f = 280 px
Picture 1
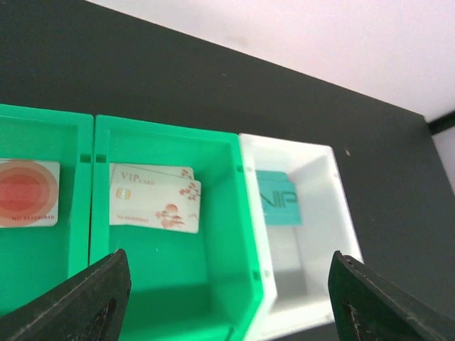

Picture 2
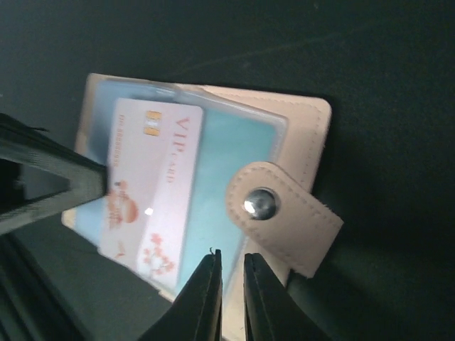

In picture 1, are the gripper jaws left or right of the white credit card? Right
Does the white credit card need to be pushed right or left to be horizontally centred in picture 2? Right
